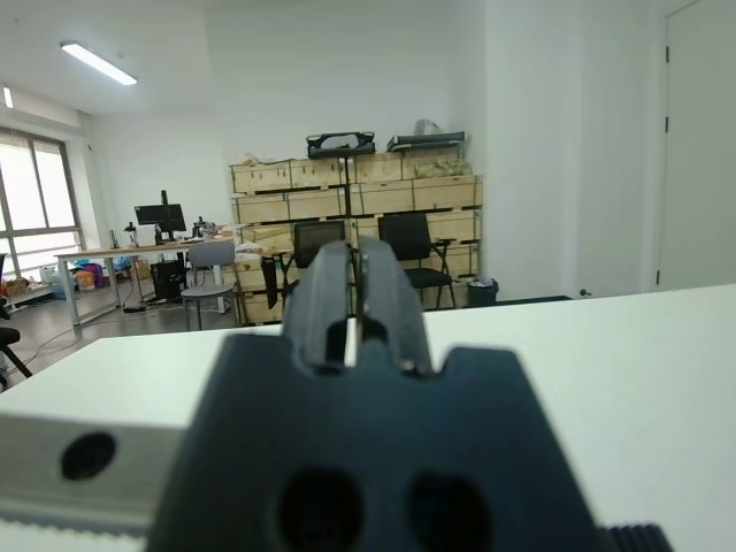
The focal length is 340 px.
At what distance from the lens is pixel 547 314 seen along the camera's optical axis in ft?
1.94

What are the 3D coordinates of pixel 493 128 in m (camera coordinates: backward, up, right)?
(-2.389, 1.059, 1.007)

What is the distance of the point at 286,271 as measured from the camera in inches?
100.73

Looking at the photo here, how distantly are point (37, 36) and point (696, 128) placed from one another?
5.05 meters

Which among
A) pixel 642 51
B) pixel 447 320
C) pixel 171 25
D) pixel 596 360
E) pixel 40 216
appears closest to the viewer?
pixel 596 360

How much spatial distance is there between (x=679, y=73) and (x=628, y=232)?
3.385ft

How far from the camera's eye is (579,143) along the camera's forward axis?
2342 millimetres

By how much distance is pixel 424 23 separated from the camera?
2754 mm

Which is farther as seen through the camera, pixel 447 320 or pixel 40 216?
pixel 40 216

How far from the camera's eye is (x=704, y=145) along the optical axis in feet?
6.22

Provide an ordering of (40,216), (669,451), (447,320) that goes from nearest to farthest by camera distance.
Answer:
(669,451) < (447,320) < (40,216)

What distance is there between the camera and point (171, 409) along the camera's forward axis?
39.9cm

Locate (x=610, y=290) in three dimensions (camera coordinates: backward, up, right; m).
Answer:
(-2.515, -0.091, 1.930)

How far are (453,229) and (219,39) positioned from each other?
2.47 m

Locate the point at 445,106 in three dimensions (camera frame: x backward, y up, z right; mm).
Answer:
(-2882, 1463, 804)

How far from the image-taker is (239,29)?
275.1 centimetres

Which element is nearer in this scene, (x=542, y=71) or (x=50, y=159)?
(x=542, y=71)

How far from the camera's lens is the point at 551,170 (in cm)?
240.8

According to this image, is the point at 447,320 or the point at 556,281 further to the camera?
the point at 556,281

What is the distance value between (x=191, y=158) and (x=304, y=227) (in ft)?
8.62

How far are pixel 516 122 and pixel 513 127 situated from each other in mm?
37

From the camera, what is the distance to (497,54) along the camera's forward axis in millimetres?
2296

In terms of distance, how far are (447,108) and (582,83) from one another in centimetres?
97.2
